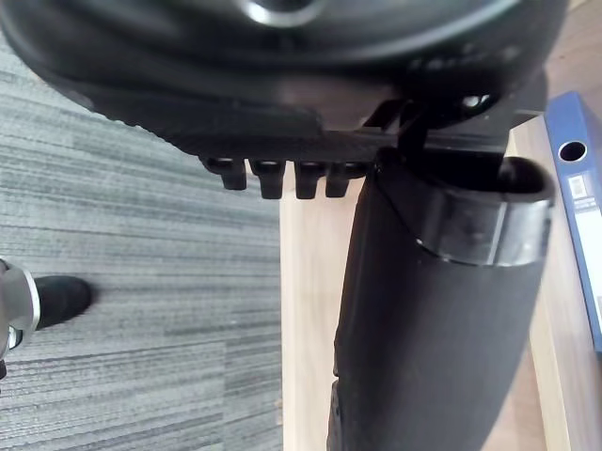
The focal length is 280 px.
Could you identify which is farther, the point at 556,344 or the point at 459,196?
the point at 556,344

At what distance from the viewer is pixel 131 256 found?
1.563ft

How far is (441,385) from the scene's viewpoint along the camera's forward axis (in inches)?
1.97

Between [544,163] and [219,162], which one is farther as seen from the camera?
[544,163]

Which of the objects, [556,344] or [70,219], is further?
[70,219]

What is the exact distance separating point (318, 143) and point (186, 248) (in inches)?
19.64

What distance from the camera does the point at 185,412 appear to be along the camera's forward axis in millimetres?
478

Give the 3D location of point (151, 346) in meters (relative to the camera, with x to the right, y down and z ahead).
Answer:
(-0.265, 0.174, 0.469)

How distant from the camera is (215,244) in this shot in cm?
56.1

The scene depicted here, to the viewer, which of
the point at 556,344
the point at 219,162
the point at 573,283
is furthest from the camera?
the point at 573,283

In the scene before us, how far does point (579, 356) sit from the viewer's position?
26.6cm

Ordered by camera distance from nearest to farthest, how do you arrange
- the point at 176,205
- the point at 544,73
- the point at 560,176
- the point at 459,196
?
1. the point at 459,196
2. the point at 544,73
3. the point at 560,176
4. the point at 176,205

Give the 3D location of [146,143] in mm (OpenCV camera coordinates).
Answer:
(-307, -180, 524)

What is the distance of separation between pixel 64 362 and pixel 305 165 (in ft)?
1.636

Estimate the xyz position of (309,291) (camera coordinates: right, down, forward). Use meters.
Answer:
(-0.005, 0.107, 0.589)

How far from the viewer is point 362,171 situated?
0.413ft

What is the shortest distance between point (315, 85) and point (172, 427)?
58.1 centimetres

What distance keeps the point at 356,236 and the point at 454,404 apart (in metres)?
0.036

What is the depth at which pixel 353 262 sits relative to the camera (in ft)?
0.212

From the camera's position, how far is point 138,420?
0.441 metres

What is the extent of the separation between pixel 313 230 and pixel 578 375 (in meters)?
0.462

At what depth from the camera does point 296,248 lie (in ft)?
1.994

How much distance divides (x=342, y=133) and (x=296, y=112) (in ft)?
0.102
